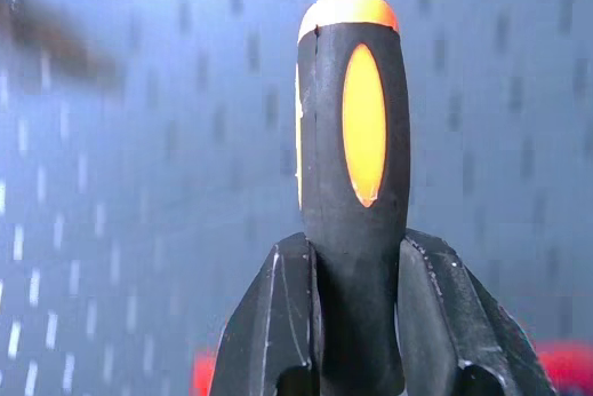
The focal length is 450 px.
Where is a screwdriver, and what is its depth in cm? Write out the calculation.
Pixel: (353, 124)
Opposite edges: (305, 226), (405, 226)
Apparent size = 405 - 305 = 100 px
Physical size ≈ 2.0 cm
Depth = focal length · physical size / apparent size = 450 · 2.0 / 100 = 9.0 cm
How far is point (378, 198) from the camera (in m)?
0.090
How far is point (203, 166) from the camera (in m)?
0.215
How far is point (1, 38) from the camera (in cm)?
20.9
